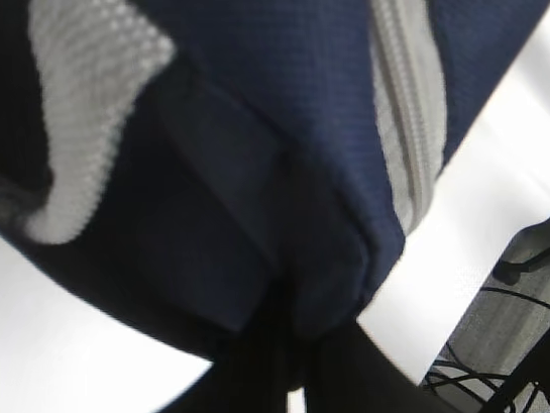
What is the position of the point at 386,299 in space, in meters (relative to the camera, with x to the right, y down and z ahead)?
(0.076, 0.064, 0.340)

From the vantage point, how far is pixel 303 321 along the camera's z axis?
0.326 feet

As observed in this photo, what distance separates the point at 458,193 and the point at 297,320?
1.013 feet

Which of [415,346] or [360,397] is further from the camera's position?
[415,346]

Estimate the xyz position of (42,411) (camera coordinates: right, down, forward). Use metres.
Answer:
(-0.110, 0.097, 0.244)

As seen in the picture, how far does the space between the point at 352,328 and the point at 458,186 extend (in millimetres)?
314

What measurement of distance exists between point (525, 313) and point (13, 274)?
5.505 ft

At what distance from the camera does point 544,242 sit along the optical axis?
1650 millimetres

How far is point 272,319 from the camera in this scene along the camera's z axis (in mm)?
96

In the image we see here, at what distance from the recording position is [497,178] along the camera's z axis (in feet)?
1.308

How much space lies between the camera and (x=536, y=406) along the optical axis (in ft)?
1.559

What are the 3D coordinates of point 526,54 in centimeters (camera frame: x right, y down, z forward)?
(21.9, -13.3, 42.6)

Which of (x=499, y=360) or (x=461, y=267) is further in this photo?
(x=499, y=360)

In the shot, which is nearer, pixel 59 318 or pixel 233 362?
pixel 233 362

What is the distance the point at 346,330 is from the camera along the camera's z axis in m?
0.093

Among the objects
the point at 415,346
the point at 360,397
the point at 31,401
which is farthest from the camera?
the point at 415,346

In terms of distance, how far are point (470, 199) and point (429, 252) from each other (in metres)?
0.060

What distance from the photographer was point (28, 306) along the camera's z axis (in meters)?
0.243

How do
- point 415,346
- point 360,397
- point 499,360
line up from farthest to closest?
point 499,360 → point 415,346 → point 360,397

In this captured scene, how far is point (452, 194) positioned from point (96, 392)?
10.79 inches

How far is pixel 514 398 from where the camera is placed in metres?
0.500

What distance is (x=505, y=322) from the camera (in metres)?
1.551
